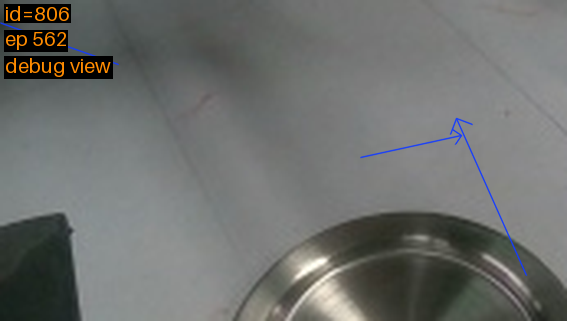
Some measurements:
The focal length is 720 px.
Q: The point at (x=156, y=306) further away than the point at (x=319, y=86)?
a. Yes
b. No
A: b.
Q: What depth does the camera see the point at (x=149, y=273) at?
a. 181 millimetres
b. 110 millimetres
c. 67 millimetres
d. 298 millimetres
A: a.
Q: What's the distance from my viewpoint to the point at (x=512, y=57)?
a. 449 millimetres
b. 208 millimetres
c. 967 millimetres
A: b.
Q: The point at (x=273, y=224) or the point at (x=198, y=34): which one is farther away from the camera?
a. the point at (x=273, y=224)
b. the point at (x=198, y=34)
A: b.
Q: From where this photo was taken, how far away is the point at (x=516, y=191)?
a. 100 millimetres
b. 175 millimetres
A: b.
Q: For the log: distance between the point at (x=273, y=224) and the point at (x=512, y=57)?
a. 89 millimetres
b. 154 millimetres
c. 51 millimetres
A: a.
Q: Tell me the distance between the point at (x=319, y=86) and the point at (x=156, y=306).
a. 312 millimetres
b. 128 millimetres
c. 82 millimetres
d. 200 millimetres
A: c.
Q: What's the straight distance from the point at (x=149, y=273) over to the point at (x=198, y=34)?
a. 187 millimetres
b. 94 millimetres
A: b.
